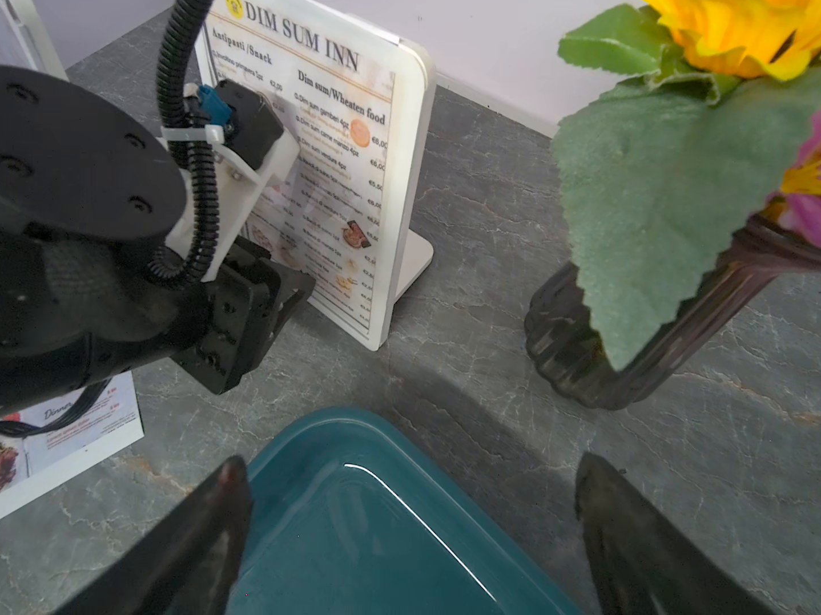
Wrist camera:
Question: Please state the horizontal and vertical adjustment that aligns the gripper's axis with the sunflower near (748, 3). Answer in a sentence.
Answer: Go 9.7 centimeters right and 10.1 centimeters up.

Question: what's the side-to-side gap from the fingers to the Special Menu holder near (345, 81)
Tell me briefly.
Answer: 3.6 centimeters left or so.

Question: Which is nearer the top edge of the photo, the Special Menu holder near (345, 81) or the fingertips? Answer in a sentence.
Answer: The Special Menu holder near (345, 81) is nearer the top of the photo than the fingertips.

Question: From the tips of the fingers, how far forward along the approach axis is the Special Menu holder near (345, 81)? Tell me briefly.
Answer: Looks like 15.5 centimeters.

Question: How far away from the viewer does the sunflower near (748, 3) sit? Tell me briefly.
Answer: Close to 11.1 centimeters.

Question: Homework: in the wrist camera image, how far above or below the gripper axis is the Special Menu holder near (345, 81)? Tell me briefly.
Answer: Target offset 7.8 centimeters up.

